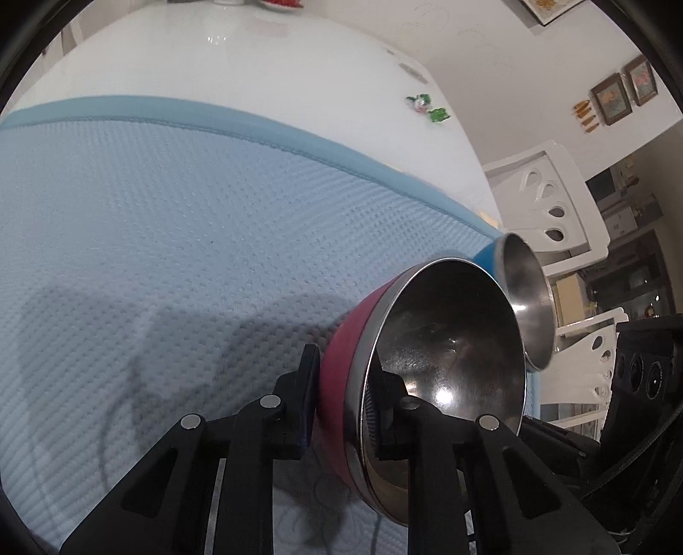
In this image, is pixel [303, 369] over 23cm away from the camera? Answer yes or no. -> no
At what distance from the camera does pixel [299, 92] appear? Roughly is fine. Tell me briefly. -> Seen from the camera, pixel [299, 92] lies at a depth of 23cm.
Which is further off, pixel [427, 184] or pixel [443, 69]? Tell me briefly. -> Of pixel [427, 184] and pixel [443, 69], the one farther from the camera is pixel [443, 69].
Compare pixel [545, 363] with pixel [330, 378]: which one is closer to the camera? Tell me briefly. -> Out of pixel [545, 363] and pixel [330, 378], closest to the camera is pixel [330, 378].
